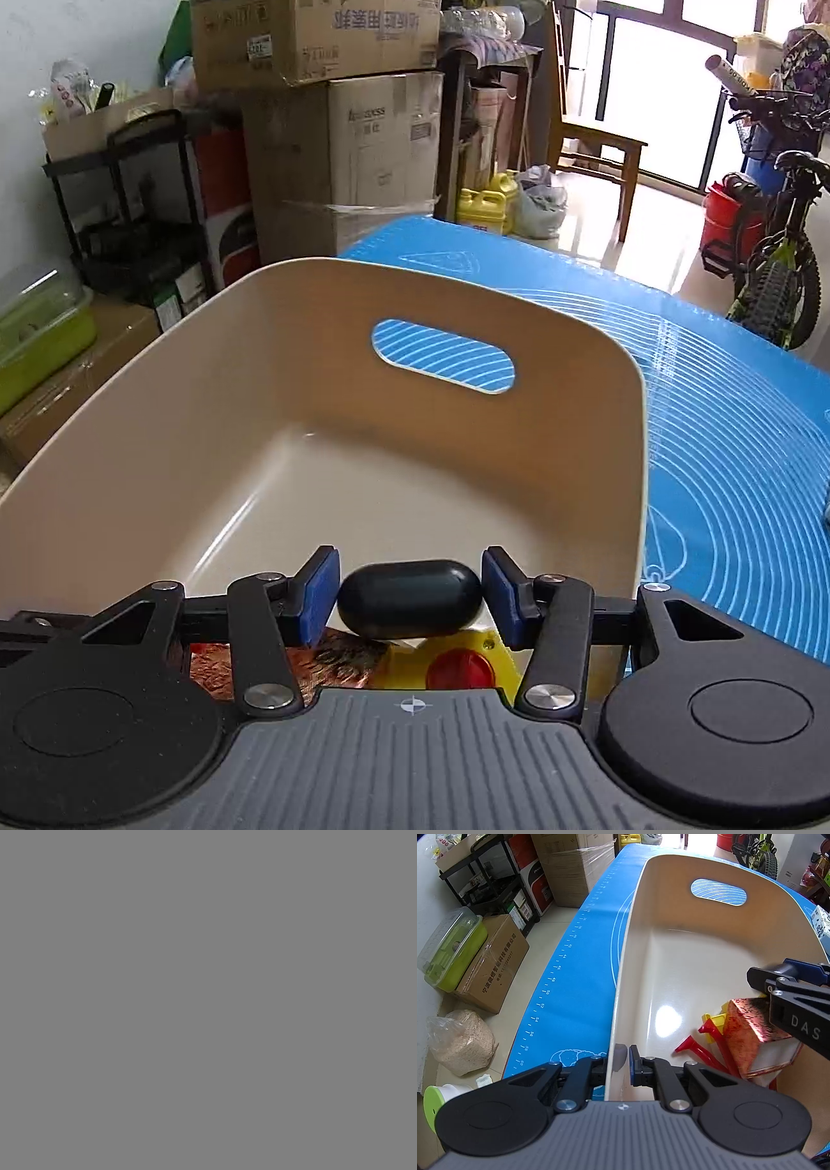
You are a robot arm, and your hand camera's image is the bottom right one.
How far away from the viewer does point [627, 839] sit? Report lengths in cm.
97.8 cm

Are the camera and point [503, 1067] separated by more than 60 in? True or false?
false

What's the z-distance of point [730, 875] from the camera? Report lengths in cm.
17.9 cm

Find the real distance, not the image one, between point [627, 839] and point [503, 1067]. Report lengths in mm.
1529 mm

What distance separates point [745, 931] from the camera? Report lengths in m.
0.239 m

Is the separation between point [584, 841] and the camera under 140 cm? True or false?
true

